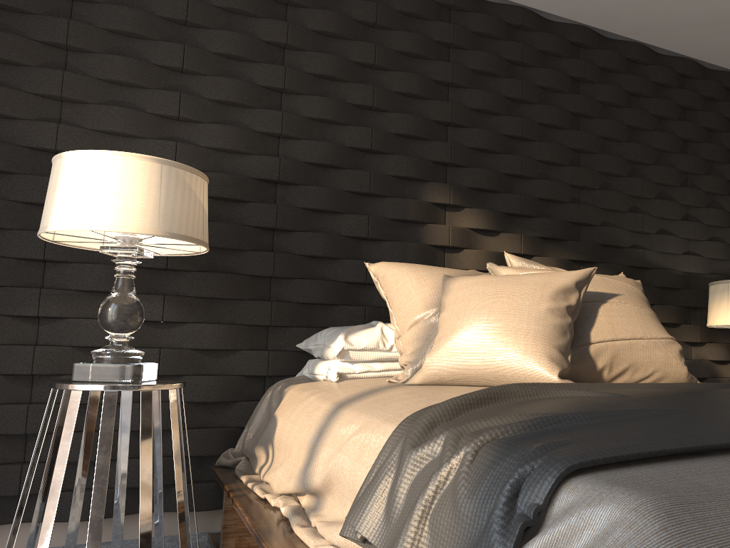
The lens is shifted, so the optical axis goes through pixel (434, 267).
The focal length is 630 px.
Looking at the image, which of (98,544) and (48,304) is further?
(48,304)

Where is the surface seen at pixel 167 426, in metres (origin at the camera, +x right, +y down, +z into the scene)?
(-0.99, 0.59, 2.32)

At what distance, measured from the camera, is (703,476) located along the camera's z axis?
82cm

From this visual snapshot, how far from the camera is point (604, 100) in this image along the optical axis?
344 centimetres

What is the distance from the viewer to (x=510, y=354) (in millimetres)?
1731

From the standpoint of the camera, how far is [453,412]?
1214 millimetres

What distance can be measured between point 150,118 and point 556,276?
5.46 feet

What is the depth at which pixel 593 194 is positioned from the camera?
3365mm

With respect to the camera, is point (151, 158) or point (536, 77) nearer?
point (151, 158)

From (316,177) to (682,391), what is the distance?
5.77 feet

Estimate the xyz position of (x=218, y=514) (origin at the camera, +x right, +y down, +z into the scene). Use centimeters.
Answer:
(-84, 96, 244)

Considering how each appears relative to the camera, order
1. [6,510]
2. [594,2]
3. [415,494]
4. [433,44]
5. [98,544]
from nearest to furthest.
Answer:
1. [415,494]
2. [98,544]
3. [6,510]
4. [433,44]
5. [594,2]

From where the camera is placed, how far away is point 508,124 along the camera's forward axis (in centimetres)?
315

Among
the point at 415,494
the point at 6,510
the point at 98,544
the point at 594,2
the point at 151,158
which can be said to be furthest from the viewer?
the point at 594,2

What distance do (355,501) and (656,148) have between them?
9.84 feet

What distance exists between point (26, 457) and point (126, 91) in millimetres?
1368

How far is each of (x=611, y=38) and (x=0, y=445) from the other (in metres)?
3.43

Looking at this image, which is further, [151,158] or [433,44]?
[433,44]

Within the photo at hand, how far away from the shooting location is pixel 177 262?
239 cm

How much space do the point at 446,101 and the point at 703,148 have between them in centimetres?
172

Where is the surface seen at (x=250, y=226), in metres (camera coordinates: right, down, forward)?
(-0.75, -0.17, 2.55)

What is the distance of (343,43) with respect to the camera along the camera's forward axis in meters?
2.82

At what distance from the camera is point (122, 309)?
1.82 m
